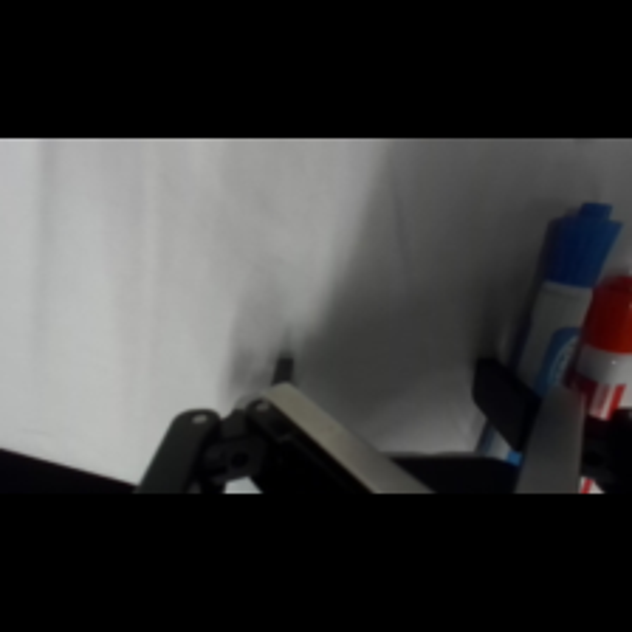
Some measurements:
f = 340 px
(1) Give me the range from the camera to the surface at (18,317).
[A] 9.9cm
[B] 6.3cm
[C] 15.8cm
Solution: C
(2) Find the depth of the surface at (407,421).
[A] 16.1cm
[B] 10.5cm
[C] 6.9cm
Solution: A
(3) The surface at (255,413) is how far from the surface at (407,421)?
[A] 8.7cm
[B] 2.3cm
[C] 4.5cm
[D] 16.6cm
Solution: A
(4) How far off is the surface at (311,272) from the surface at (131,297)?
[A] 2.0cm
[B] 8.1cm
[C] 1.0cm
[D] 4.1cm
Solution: B
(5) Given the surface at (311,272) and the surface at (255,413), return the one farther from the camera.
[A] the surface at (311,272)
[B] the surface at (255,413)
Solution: A
